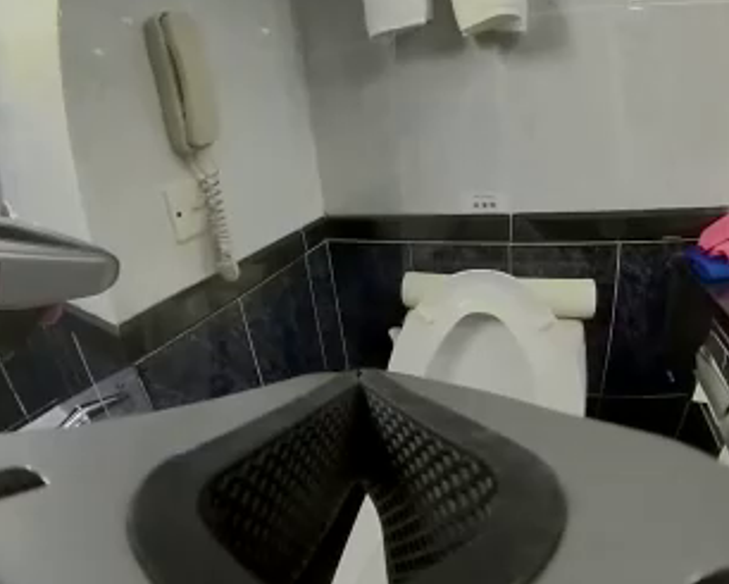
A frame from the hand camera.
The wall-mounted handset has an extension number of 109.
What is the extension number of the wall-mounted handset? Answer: The handset's extension number is 109.
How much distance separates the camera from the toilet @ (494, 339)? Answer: 24.9 inches
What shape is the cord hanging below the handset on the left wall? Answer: Coiled, like a spiral
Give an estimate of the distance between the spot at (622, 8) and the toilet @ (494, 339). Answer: 26.2 inches
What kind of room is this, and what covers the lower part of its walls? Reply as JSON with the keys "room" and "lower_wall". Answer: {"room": "bathroom", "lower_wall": "dark tiles"}
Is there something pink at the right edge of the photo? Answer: Yes, there is something pink at the right edge.
